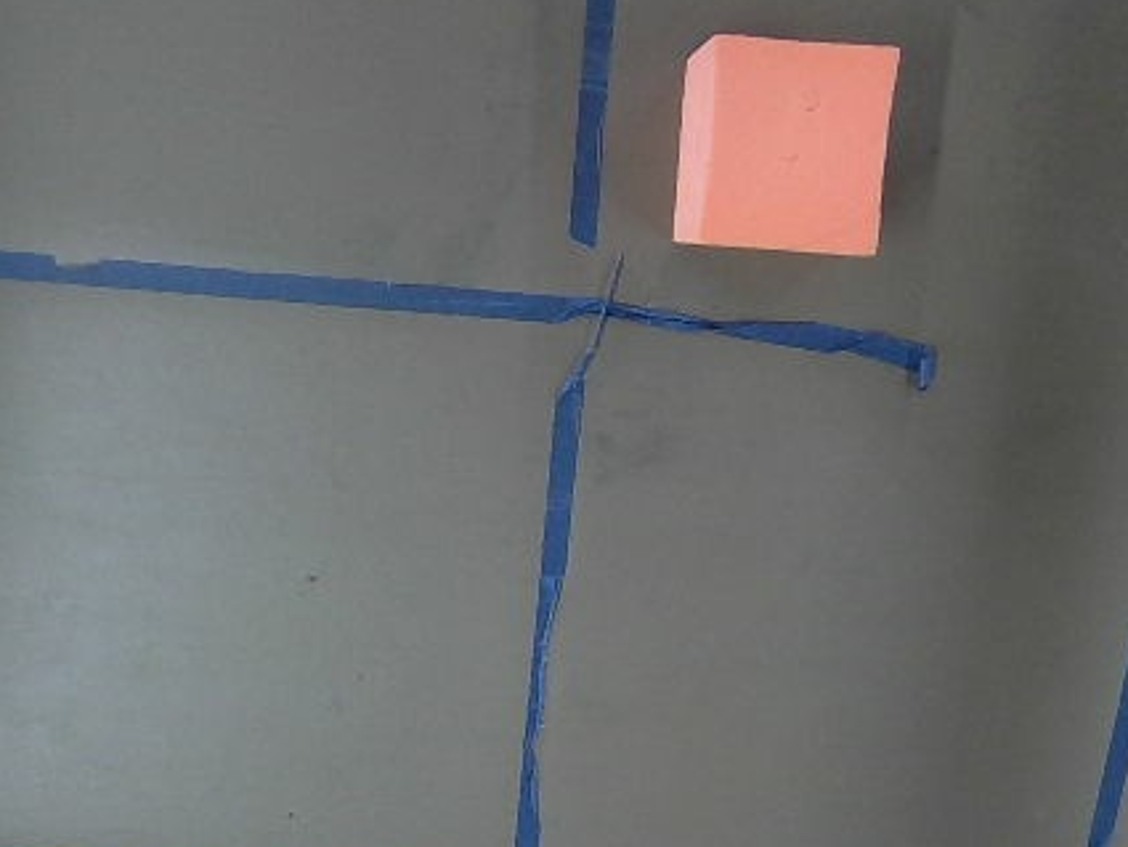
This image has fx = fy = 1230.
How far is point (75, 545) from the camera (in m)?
0.471
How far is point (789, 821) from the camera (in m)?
0.508
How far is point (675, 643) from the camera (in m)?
0.487
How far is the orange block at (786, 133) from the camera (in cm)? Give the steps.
Actual span ≈ 6.1 cm
Opposite edges: (778, 247), (794, 41)
Span in pixels = sqrt((794 - 778)^2 + (247 - 41)^2) = 207 px
Depth = focal length * actual span / span in pixels = 1230 * 6.1 / 207 = 36.2 cm
